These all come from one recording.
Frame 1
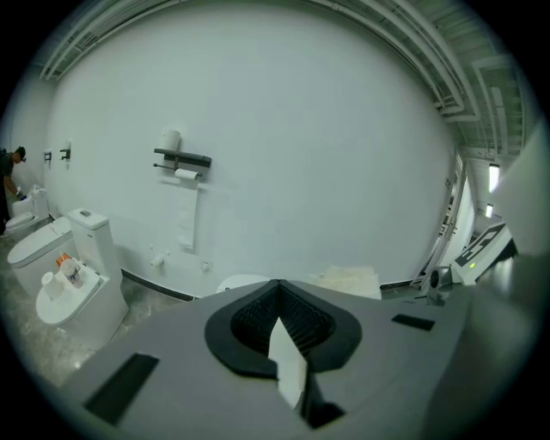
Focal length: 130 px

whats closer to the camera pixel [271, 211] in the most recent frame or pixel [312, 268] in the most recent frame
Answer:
Pixel [271, 211] in the most recent frame.
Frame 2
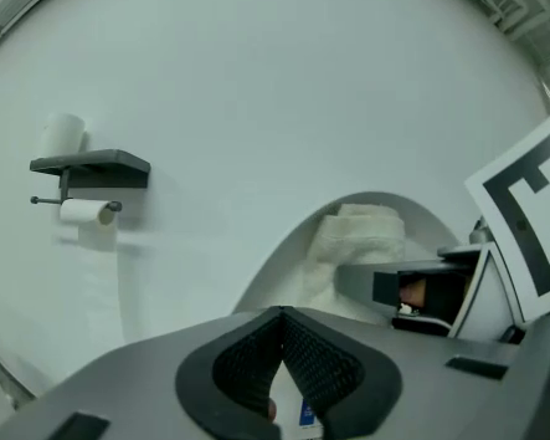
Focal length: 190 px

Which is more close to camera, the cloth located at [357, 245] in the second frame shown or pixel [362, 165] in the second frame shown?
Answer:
The cloth located at [357, 245] in the second frame shown.
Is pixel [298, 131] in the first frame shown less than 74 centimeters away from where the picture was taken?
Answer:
Yes.
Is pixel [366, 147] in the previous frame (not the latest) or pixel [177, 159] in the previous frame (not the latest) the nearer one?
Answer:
Pixel [177, 159] in the previous frame (not the latest).
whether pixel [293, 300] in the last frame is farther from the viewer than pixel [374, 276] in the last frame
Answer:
Yes.
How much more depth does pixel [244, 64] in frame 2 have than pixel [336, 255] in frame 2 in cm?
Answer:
16.3 centimeters.
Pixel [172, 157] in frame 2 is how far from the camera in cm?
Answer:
31.6 centimeters.
